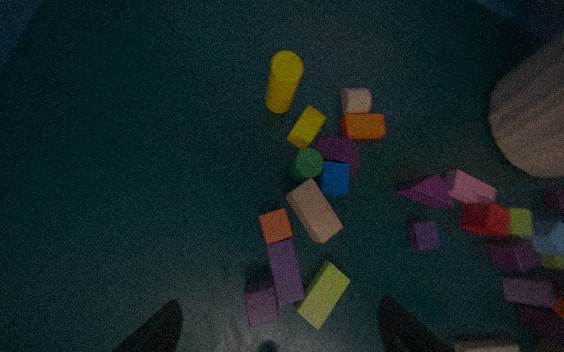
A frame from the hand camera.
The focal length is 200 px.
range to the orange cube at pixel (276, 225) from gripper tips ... 11.5 centimeters.
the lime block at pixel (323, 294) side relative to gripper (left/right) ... Right.
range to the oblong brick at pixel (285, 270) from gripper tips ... 11.4 centimeters.
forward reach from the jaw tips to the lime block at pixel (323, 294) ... 7.8 centimeters.
